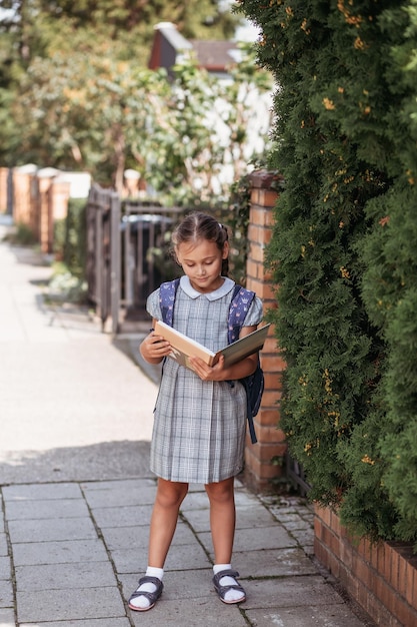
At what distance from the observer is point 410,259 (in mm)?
2846

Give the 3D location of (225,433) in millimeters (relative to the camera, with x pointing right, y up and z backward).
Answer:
(67, -473, -3986)

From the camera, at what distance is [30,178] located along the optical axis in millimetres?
24594

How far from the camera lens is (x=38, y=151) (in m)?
29.5

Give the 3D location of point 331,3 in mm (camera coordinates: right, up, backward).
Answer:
(379, 954, -3102)

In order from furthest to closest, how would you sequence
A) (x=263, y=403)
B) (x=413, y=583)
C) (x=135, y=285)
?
(x=135, y=285) > (x=263, y=403) > (x=413, y=583)

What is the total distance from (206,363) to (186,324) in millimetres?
382

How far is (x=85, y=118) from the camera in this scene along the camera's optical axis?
23.5 m

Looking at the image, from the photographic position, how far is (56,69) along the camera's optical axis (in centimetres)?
2395

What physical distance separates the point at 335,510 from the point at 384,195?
1456 mm

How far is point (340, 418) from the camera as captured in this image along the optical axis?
11.9 ft

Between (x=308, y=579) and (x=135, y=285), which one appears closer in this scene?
(x=308, y=579)

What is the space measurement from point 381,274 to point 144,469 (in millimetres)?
3279

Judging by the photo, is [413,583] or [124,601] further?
[124,601]

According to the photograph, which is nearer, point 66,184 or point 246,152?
point 246,152

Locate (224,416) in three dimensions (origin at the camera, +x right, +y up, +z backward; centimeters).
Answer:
(6, -41, -398)

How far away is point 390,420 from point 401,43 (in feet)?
3.84

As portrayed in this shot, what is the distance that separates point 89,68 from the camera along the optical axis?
23.3 meters

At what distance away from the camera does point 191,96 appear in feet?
34.3

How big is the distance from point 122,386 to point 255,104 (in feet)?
12.6

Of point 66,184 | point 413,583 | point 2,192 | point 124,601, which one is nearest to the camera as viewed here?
point 413,583

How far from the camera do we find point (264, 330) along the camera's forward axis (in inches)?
147

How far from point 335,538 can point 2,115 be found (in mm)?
39040
